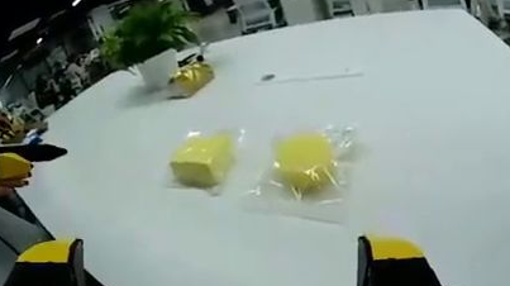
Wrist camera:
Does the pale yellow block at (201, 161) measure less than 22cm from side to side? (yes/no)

yes

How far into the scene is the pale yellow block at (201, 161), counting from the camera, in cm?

About 40cm.

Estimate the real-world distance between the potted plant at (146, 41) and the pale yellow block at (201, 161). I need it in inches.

Somewhere around 25in.

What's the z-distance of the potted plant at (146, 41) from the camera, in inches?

The camera is 35in from the potted plant at (146, 41).

